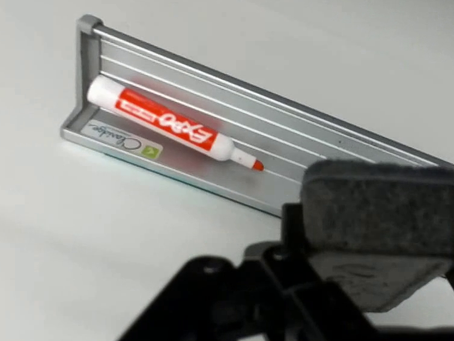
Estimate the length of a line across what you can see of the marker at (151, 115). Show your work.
True span ≈ 11.8 cm
Opposite edges: (91, 86), (262, 170)
Span in the image = √((262 − 91)² + (170 − 86)²) = 191 px
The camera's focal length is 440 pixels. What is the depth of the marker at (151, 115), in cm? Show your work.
Distance from the camera = focal length × true span ÷ span in the image = 440 × 11.8 ÷ 191 = 27.2 cm
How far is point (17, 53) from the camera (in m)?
0.316
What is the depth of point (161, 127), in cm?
28.1
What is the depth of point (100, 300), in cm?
23.0
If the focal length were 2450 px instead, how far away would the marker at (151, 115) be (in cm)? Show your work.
Distance from the camera = focal length × true span ÷ span in the image = 2450 × 11.8 ÷ 191 = 151.4 cm
